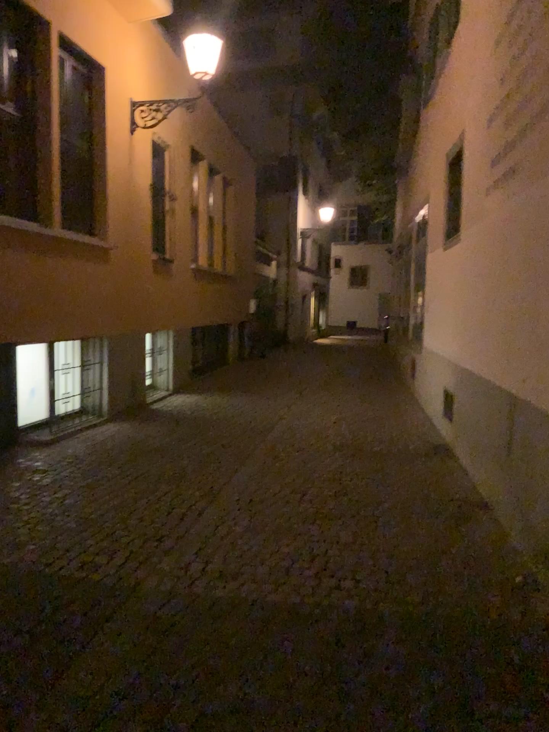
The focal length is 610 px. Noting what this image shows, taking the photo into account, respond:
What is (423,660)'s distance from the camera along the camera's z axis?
2586 mm

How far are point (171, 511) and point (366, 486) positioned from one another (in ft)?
5.30

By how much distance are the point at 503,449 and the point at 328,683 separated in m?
2.18

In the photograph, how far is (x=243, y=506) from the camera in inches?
177

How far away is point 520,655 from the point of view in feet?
8.53

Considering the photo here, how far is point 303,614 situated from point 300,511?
4.60 ft

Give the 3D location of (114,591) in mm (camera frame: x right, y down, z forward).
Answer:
(-839, 1234, 3211)

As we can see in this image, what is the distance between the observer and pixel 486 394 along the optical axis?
4.43 meters

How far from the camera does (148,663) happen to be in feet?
8.52

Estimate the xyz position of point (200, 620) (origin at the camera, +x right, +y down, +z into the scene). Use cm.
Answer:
(-36, 127, 295)

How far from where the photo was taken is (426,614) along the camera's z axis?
2975 mm

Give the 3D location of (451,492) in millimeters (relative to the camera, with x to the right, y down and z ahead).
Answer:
(1408, 1056, 4801)

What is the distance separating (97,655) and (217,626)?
1.83 ft

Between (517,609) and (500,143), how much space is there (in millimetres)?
2982

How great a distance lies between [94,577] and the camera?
3.36m

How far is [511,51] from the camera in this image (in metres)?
3.98

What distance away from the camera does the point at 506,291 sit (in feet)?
13.3
